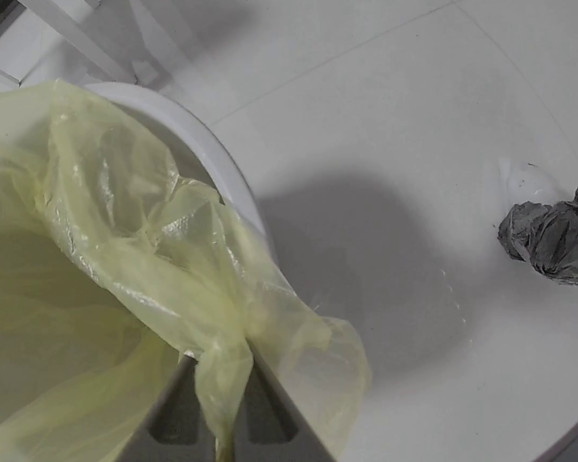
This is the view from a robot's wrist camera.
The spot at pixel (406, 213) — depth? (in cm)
31.5 centimeters

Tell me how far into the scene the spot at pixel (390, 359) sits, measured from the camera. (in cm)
30.1 centimeters

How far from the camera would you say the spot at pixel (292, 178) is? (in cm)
33.7 centimeters

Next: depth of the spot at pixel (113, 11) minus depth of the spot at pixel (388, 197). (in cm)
11.5 centimeters

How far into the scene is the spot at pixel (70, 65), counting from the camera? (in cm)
43.4 centimeters

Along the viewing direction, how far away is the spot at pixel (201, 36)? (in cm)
38.2 centimeters

